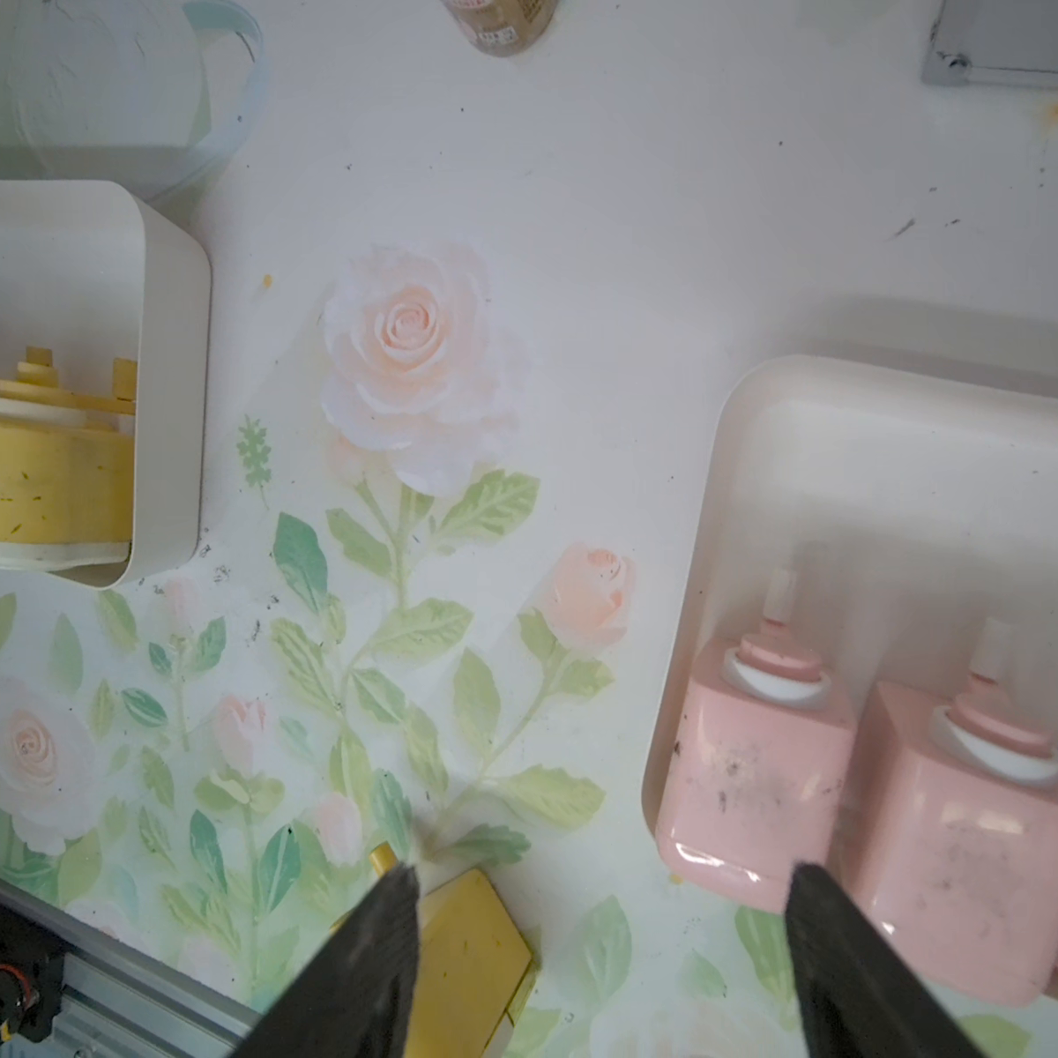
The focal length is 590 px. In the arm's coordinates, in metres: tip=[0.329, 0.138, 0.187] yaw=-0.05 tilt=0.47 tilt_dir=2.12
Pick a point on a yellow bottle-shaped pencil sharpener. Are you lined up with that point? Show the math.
Yellow bottle-shaped pencil sharpener: at (50, 443)
Going straight down, the gripper lands at: (691, 697)
Gap right in the image ≈ -0.288 m
Gap up in the image ≈ 0.081 m
Image right, in the arm's axes = (cos(yaw), sin(yaw)) = (cos(-0.05), sin(-0.05)) = (0.999, -0.050)
Image up, in the arm's axes = (-sin(yaw), cos(yaw)) = (0.050, 0.999)
Move = gap right × image right + gap up × image up = -0.288 × (0.999, -0.050) + 0.081 × (0.050, 0.999) = (-0.284, 0.095) m
Goal = tip + move = (0.329, 0.138) + (-0.284, 0.095) = (0.045, 0.233) m
Length of the move = √((-0.284)² + 0.095²) = 0.299 m
Lined up (within 0.02 m)? 0.299 ≥ 0.02, so no
